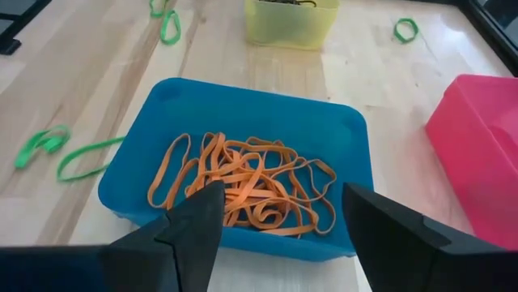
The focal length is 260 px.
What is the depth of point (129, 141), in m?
0.195
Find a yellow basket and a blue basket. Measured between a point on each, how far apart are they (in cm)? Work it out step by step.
Yellow basket: pixel (290, 25), depth ≈ 35.0 cm
Blue basket: pixel (195, 108), depth ≈ 25.5 cm
Difference across the image ≈ 16.2 cm
Depth difference = 35.0 - 25.5 = 9.5 cm
Total distance = √(difference across the image² + depth difference²) = √(16.2² + 9.5²) = 18.8 cm
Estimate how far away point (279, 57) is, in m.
0.374
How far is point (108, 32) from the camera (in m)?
0.372
